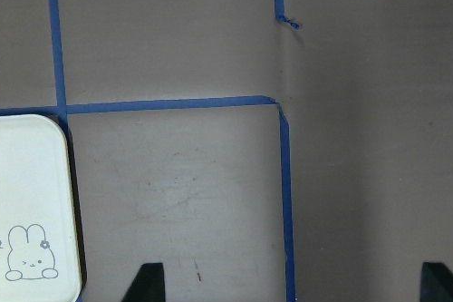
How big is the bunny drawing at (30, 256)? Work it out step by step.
True size ≈ 6.0 cm
Endpoints: (29, 226), (31, 278)
Apparent size = sqrt((31 - 29)^2 + (278 - 226)^2) = 52 px
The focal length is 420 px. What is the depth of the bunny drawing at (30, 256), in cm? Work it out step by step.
Distance from the camera = focal length * true size / apparent size = 420 * 6.0 / 52 = 48.5 cm
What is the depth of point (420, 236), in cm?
46.7
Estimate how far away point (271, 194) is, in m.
0.46
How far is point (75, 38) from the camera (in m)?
0.45
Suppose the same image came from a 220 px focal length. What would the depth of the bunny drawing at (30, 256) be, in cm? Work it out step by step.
Distance from the camera = focal length * true size / apparent size = 220 * 6.0 / 52 = 25.4 cm
